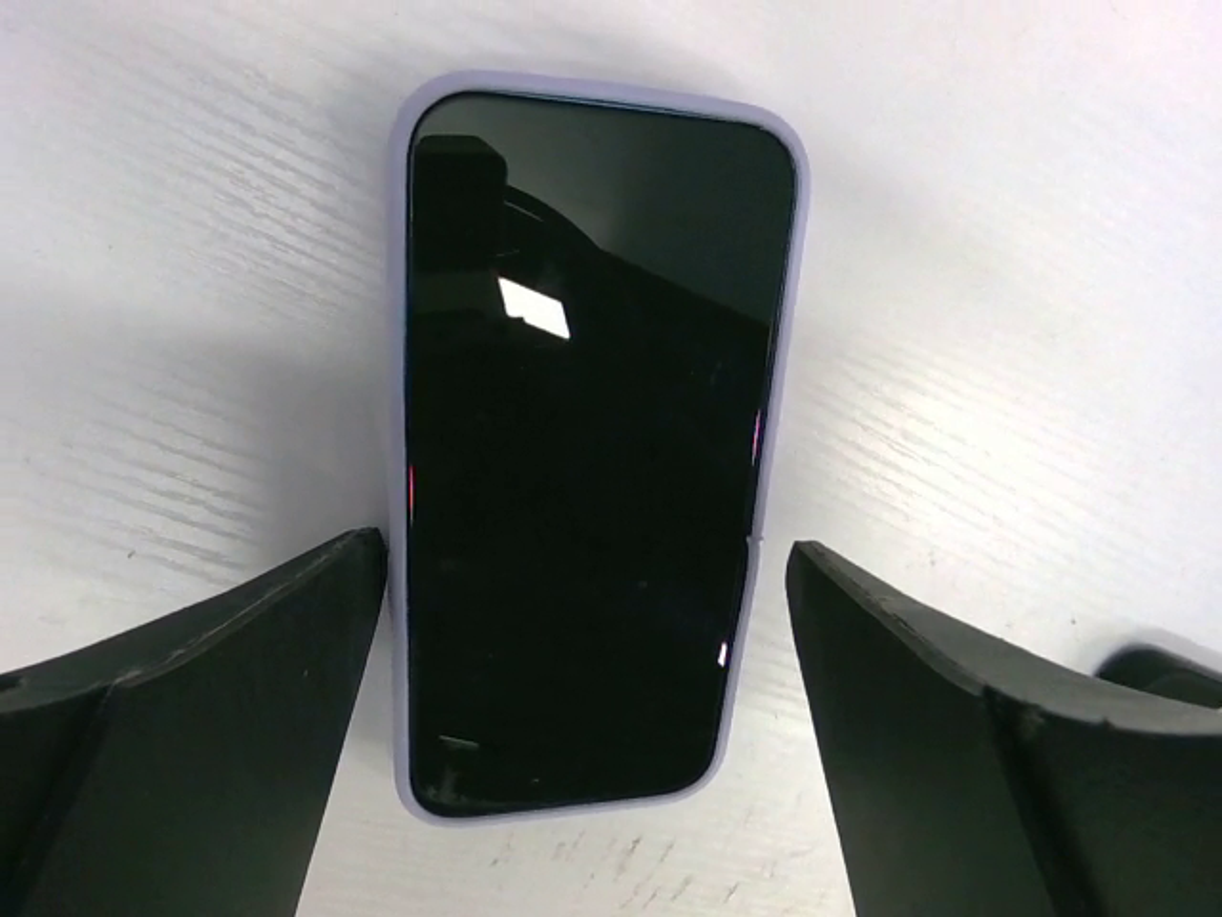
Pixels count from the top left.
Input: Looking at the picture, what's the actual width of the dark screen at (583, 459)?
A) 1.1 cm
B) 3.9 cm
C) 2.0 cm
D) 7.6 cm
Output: D
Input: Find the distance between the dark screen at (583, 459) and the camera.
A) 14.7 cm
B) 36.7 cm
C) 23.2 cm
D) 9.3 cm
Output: A
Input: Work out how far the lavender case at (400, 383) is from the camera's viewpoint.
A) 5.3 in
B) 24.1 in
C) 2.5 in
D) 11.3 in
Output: A
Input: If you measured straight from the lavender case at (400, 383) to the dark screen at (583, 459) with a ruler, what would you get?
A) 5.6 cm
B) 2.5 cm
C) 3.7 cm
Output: C
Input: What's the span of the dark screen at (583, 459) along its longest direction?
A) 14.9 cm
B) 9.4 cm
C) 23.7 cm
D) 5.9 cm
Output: A
